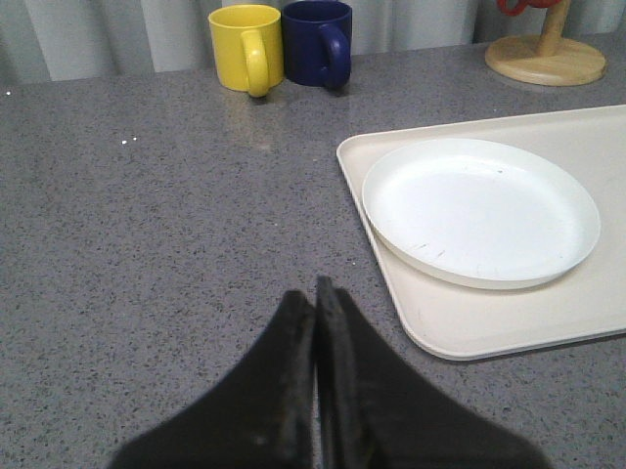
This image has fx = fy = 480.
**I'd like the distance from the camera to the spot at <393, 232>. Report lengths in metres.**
about 0.392 m

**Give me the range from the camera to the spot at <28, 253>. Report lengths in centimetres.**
about 38.8 cm

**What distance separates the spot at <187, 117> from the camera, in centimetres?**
about 56.0 cm

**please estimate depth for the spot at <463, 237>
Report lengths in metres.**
about 0.384 m

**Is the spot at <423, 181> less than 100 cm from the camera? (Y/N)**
Y

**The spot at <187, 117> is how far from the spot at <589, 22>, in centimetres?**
about 60.9 cm

